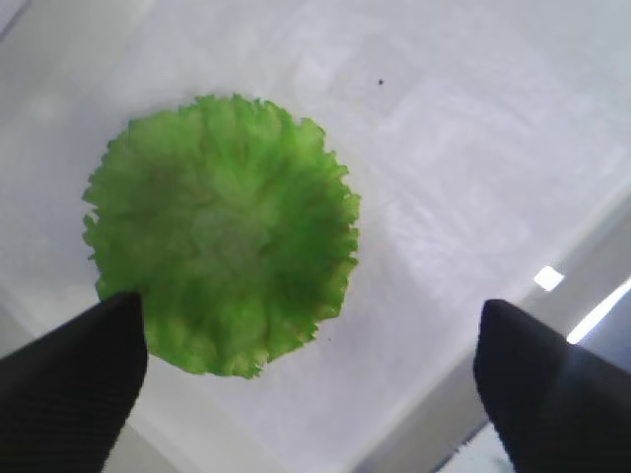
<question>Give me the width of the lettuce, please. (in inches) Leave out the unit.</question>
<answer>4.6</answer>
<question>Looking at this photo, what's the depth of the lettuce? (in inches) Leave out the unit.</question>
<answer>7.9</answer>
